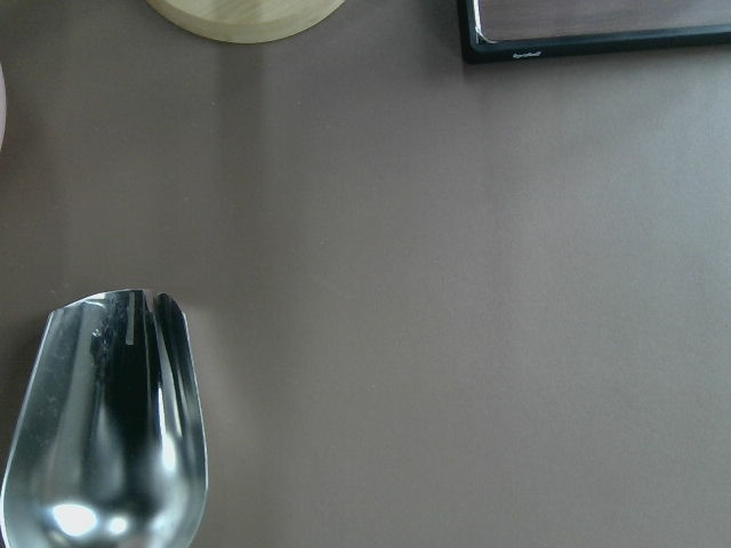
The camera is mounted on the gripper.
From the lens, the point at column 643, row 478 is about 30.5 centimeters away.
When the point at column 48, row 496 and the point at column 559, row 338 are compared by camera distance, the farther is the point at column 559, row 338.
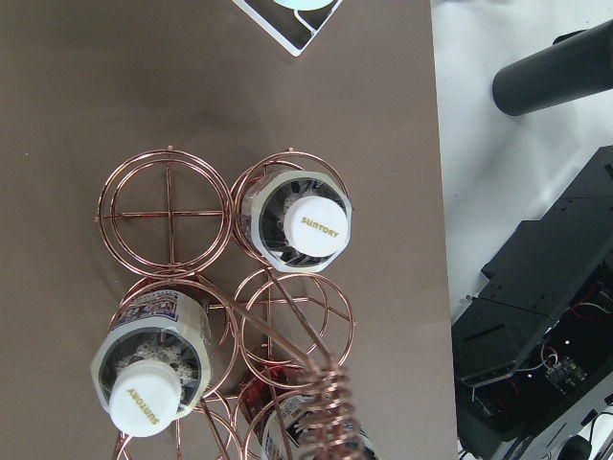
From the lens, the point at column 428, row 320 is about 48.7 centimeters away.
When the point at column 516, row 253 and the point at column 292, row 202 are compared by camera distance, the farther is the point at column 516, row 253.
